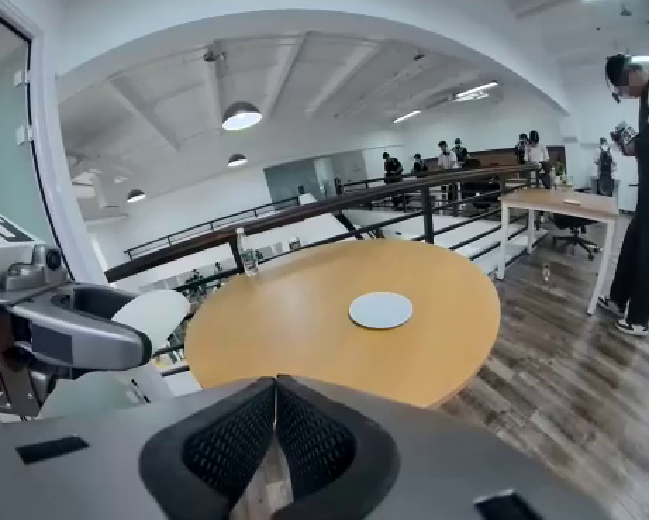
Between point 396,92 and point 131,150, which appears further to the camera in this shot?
point 396,92

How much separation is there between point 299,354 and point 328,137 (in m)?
7.48

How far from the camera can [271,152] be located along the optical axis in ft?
19.90

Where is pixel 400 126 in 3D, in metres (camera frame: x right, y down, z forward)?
(3.047, -5.039, 7.448)

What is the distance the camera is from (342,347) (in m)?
0.45

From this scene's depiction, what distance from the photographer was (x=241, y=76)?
363.1 cm

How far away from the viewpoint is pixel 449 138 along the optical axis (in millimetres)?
5965

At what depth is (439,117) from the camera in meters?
5.94

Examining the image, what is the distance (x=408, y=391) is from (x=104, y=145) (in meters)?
6.17

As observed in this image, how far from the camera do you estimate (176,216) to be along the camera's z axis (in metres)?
5.44

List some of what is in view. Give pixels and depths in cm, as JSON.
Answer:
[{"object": "small grey-white disc", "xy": [379, 310], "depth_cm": 53.7}, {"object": "round wooden table", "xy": [309, 316], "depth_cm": 57.8}]

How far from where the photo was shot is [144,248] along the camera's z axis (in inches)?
204.81

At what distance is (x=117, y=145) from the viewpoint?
312.2 centimetres

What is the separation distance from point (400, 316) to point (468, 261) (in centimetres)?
40.9

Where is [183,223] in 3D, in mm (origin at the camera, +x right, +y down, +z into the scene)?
(-4268, -1190, 5570)

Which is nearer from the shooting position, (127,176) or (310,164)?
(127,176)

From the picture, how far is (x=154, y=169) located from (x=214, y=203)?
213.5 cm

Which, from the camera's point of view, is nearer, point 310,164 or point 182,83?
point 182,83
